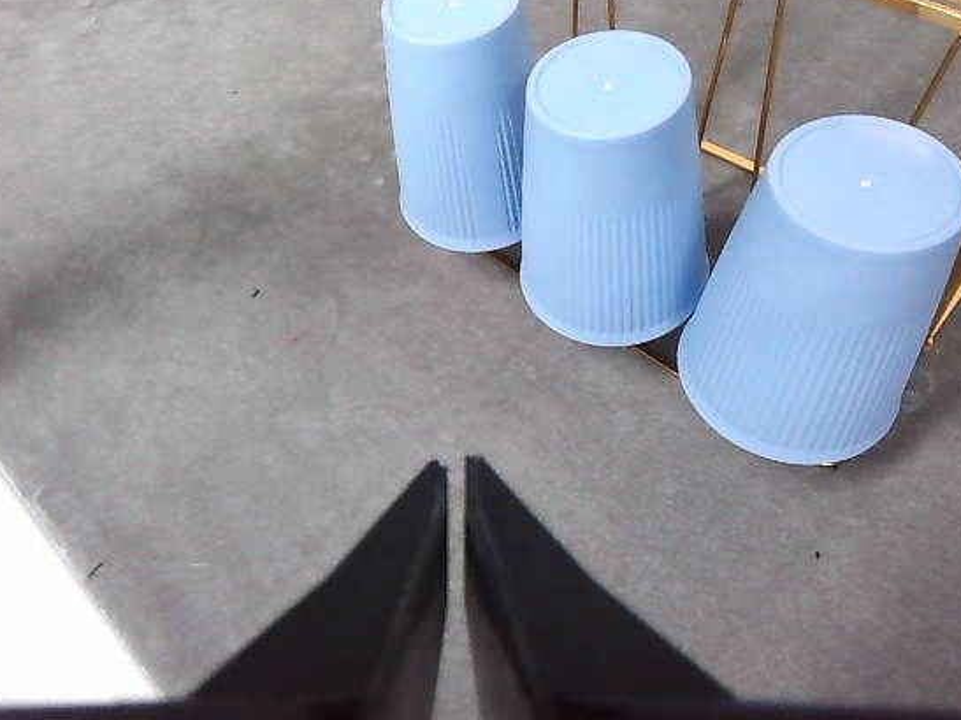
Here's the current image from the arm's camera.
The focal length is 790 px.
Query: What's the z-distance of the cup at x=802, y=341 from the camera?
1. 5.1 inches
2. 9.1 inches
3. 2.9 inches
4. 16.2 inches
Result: 2
